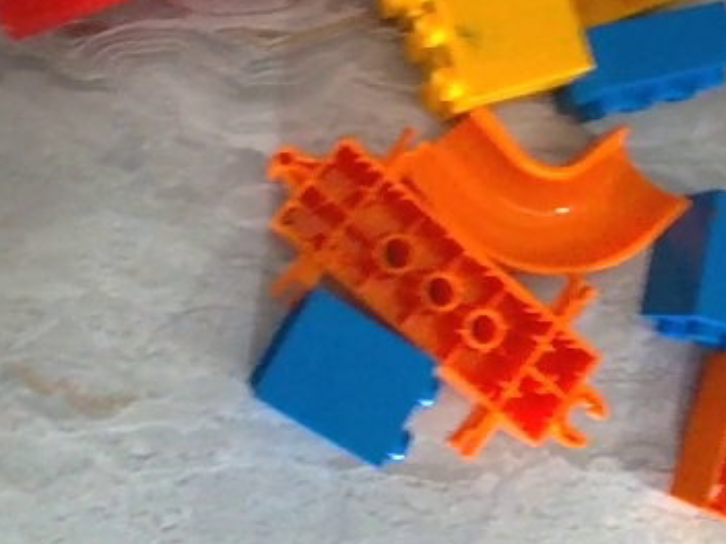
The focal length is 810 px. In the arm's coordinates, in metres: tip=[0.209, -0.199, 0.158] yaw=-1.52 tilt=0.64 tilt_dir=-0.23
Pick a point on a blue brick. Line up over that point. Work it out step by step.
Blue brick: pixel (345, 376)
Going straight down, the gripper lands at: (284, 415)
Error right in the image ≈ 0.016 m
Error up in the image ≈ 0.010 m
Image right, in the arm's axes = (cos(yaw), sin(yaw)) = (cos(-1.52), sin(-1.52)) = (0.051, -0.999)
Image up, in the arm's axes = (-sin(yaw), cos(yaw)) = (0.999, 0.051)
Move = error right × image right + error up × image up = 0.016 × (0.051, -0.999) + 0.010 × (0.999, 0.051) = (0.011, -0.015) m
Goal = tip + move = (0.209, -0.199) + (0.011, -0.015) = (0.220, -0.214) m
Length of the move = √(0.011² + (-0.015)²) = 0.019 m
Lined up before the move (within 0.02 m)? 0.019 < 0.02, so yes
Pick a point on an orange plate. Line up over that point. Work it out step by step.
Orange plate: pixel (438, 303)
Going straight down, the gripper lands at: (284, 415)
Error right in the image ≈ 0.045 m
Error up in the image ≈ 0.029 m
Image right, in the arm's axes = (cos(yaw), sin(yaw)) = (cos(-1.52), sin(-1.52)) = (0.051, -0.999)
Image up, in the arm's axes = (-sin(yaw), cos(yaw)) = (0.999, 0.051)
Move = error right × image right + error up × image up = 0.045 × (0.051, -0.999) + 0.029 × (0.999, 0.051) = (0.031, -0.043) m
Goal = tip + move = (0.209, -0.199) + (0.031, -0.043) = (0.240, -0.242) m
Length of the move = √(0.031² + (-0.043)²) = 0.053 m
Lined up before the move (within 0.02 m)? 0.053 ≥ 0.02, so no
